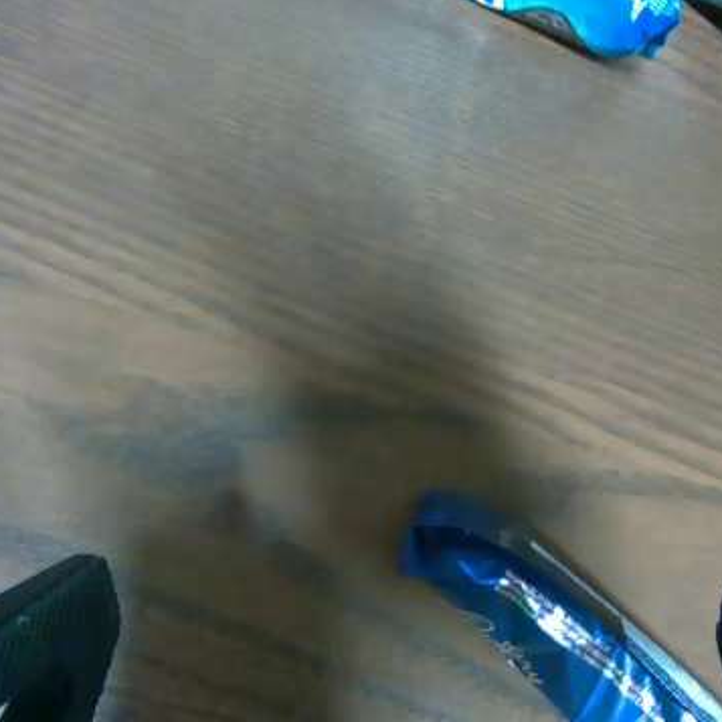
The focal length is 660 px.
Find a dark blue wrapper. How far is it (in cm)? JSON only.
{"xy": [573, 642], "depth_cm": 18.1}
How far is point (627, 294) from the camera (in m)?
0.25
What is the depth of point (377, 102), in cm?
25.5
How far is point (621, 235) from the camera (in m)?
0.26
